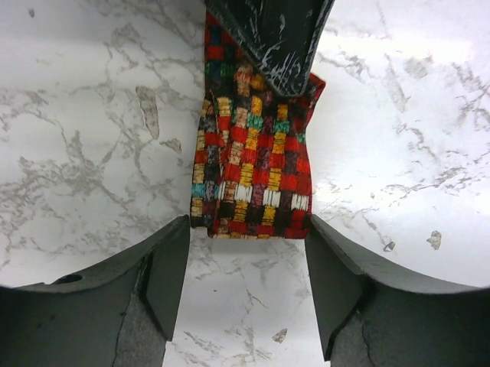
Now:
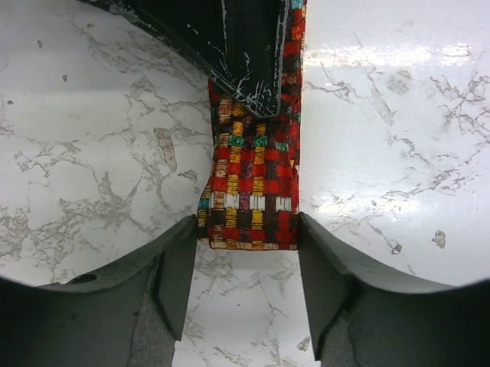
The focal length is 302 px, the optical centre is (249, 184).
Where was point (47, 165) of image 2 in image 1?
[7, 116]
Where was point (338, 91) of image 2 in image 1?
[349, 67]
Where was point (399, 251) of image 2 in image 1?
[391, 248]
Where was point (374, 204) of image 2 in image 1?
[373, 197]
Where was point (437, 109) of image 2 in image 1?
[454, 100]
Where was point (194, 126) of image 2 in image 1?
[182, 89]
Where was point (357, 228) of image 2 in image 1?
[351, 220]
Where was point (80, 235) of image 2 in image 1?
[42, 200]
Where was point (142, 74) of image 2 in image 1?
[126, 20]
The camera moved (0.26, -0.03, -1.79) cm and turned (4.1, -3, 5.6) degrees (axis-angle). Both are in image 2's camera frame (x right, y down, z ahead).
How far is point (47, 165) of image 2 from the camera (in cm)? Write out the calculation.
In image 1: (7, 116)
Lens distortion: small
Without the rotation = (7, 116) rotated by (-4.1, 3, -5.6) degrees = (30, 162)
Shift in x = 30 − 47 = -17 px
Pixels from centre = 30 − 249 = -219 px
Depth = (focal length × move right − pixels from centre × move ahead) / shift = (302 × 0.26 − (-219) × (-1.79)) / (-17) = (78.52 − 392.01) / (-17) = -313.49 / (-17) = 18.4 cm
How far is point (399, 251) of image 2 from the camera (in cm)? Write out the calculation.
In image 1: (391, 248)
Lens distortion: small
Without the rotation = (391, 248) rotated by (-4.1, 3, -5.6) degrees = (420, 257)
Shift in x = 420 − 399 = 21 px
Pixels from centre = 420 − 249 = 171 px
Depth = (focal length × move right − pixels from centre × move ahead) / shift = (302 × 0.26 − 171 × (-1.79)) / 21 = (78.52 − (-306.09)) / 21 = 384.61 / 21 = 18.3 cm
